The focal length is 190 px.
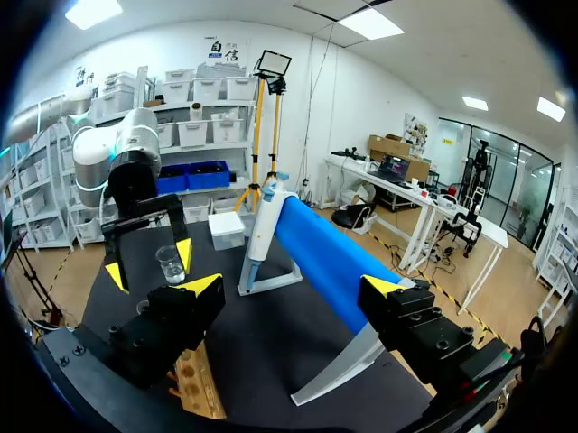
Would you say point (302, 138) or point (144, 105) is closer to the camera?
point (144, 105)

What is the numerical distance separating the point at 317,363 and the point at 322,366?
12mm

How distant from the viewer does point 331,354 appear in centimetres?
28.4

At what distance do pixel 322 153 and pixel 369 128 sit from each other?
1.077 m

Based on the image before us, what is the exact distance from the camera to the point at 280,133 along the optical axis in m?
2.329

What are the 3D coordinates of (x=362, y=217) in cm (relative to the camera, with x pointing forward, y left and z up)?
(163.4, -62.7, -6.7)

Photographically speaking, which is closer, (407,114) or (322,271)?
(322,271)

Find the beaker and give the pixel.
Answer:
[170,264]

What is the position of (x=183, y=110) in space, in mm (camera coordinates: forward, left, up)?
(1612, 1181, 1084)

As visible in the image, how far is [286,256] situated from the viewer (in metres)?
0.563

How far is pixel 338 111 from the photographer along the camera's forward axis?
255.3cm

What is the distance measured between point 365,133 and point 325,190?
4.151 feet

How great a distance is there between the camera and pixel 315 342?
1.016ft

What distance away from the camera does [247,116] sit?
1.989m

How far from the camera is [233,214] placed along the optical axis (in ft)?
2.114

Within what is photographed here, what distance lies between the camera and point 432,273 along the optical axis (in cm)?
153.0

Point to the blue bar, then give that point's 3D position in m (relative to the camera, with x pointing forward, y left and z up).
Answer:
(334, 256), at (0.182, -0.041, -0.046)

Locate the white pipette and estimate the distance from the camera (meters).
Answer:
(262, 230), 0.279 meters

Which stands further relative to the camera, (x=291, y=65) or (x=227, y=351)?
(x=291, y=65)

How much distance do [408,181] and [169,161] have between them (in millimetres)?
3382
